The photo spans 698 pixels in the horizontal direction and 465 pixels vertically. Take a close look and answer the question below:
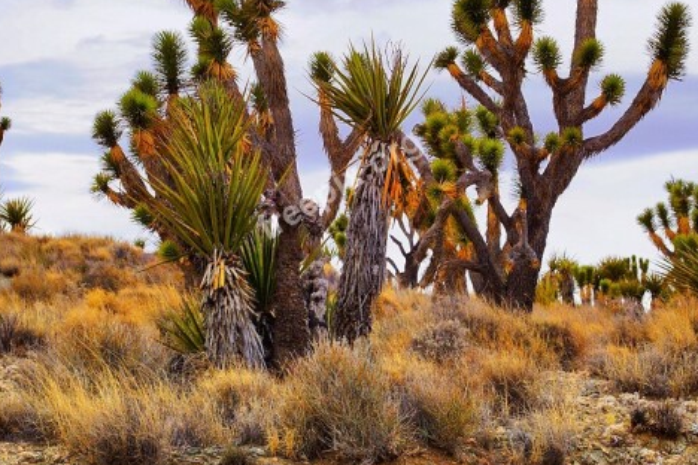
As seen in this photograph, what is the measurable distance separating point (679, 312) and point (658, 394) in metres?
3.39

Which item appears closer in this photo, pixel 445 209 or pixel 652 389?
pixel 652 389

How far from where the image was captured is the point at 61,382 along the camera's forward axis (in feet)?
33.8

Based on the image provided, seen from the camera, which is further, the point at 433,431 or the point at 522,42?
the point at 522,42

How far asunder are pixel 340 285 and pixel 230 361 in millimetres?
1981

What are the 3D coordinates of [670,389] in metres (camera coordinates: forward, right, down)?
(10.53, 3.30, 1.62)

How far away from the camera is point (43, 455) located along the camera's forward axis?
8094 mm

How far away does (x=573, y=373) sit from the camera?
12.1m

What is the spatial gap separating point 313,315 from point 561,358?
10.5ft

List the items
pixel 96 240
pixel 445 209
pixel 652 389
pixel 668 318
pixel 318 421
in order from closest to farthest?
pixel 318 421
pixel 652 389
pixel 668 318
pixel 445 209
pixel 96 240

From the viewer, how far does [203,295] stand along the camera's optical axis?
36.8ft

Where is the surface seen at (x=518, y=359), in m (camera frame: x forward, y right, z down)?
(10.98, 1.81, 1.36)

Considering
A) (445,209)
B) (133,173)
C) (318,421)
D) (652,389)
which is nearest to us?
(318,421)

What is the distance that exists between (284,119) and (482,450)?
6.89m

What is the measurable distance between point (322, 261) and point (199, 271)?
177 cm

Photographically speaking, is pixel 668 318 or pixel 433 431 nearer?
pixel 433 431

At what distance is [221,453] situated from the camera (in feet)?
27.2

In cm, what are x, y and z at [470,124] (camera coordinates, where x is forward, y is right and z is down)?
(2179, 257, -229)

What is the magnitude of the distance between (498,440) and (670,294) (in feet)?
42.9

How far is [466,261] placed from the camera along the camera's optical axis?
66.3ft

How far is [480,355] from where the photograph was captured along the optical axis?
1165 centimetres

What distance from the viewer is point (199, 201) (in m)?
11.1

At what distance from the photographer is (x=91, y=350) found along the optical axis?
11389mm
